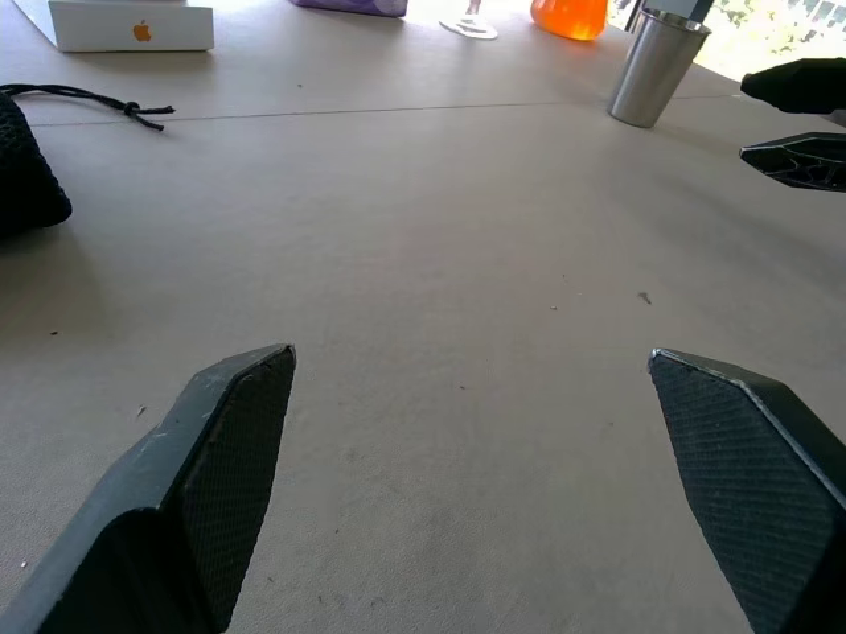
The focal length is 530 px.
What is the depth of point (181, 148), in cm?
27.9
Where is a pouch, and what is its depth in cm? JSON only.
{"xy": [20, 167], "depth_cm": 19.0}
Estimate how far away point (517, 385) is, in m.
0.21
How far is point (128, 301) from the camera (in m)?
0.20
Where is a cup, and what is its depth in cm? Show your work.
Position in the image: (654, 66)
Opposite edges: (626, 60), (681, 80)
Span in the image = √((681 - 626)² + (80 - 60)²) = 59 px
Real span ≈ 5.1 cm
Distance from the camera = focal length × real span / span in the image = 530 × 5.1 / 59 = 45.8 cm
